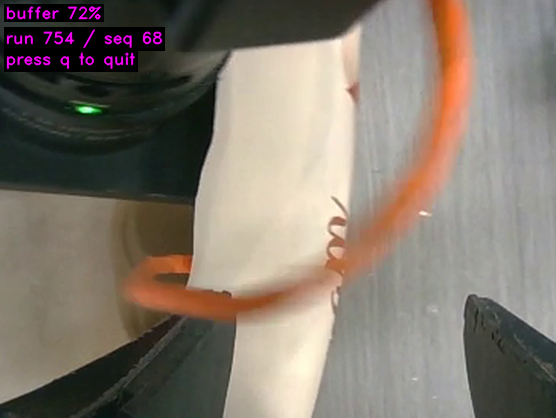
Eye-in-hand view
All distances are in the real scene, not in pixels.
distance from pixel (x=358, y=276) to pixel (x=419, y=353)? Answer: approximately 7 cm
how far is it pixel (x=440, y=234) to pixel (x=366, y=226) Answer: approximately 5 cm
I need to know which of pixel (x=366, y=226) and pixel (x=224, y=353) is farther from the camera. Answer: pixel (x=366, y=226)
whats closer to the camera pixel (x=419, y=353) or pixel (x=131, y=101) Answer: pixel (x=131, y=101)
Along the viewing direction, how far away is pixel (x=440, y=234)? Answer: approximately 39 cm
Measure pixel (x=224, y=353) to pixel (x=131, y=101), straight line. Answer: approximately 6 cm
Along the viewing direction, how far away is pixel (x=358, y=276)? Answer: approximately 40 cm
